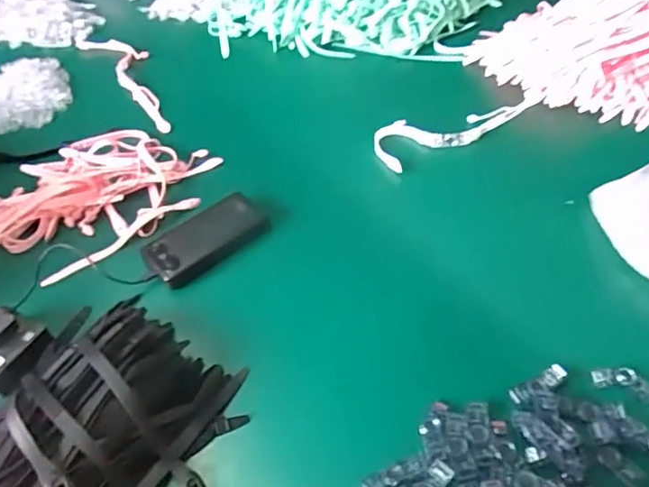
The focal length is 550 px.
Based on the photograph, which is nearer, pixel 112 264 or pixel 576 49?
pixel 112 264

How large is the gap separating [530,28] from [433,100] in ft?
0.632

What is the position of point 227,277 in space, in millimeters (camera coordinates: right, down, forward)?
(-123, 43, 700)

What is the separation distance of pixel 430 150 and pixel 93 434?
0.585 metres

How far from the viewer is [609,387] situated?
1.818ft

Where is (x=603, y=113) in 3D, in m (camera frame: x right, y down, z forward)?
(0.435, -0.203, 0.860)

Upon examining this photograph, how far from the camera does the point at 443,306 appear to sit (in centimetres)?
76.4

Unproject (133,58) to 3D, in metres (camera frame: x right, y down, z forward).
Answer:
(-0.376, -0.365, 1.076)

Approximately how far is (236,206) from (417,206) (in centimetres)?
26.4

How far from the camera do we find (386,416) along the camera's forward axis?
0.778 metres

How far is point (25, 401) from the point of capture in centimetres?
50.0

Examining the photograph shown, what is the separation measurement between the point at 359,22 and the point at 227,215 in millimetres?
541

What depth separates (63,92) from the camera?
3.317 feet

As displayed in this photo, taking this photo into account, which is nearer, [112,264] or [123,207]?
[112,264]

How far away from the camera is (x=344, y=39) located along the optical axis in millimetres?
1046

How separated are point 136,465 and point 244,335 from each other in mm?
260

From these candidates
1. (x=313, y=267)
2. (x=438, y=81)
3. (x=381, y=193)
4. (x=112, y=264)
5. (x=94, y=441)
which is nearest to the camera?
(x=94, y=441)

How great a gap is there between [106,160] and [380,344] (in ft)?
1.588

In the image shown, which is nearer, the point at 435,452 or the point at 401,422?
the point at 435,452

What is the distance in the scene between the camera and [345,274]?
0.755 metres

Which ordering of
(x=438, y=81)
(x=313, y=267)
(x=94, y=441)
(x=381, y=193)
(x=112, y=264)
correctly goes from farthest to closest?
1. (x=438, y=81)
2. (x=381, y=193)
3. (x=313, y=267)
4. (x=112, y=264)
5. (x=94, y=441)

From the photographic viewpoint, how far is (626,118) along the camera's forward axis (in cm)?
85.7

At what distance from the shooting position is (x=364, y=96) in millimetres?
1010
